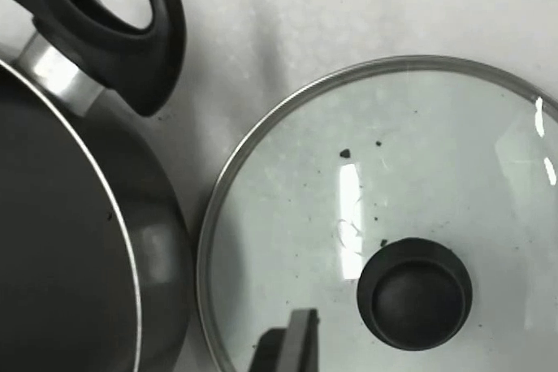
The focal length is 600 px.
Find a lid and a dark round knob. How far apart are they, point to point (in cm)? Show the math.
Lid: at (421, 211), depth ≈ 33.9 cm
Dark round knob: at (414, 282), depth ≈ 28.4 cm
Offset across the image ≈ 4.0 cm
Depth offset = 33.9 - 28.4 = 5.5 cm
Total distance = sqrt(offset across the image^2 + depth offset^2) = sqrt(4.0^2 + 5.5^2) = 6.8 cm
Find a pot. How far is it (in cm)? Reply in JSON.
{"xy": [20, 252], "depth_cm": 35.8}
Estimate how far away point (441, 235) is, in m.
0.34
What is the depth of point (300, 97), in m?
0.33
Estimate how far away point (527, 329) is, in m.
0.34
